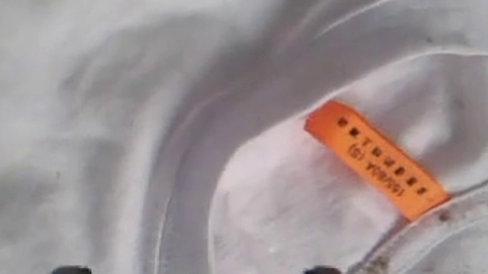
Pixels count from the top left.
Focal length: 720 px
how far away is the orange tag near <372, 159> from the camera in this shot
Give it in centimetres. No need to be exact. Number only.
21
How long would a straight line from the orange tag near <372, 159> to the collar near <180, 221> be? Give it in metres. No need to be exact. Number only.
0.06
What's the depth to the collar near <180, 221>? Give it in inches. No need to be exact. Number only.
8
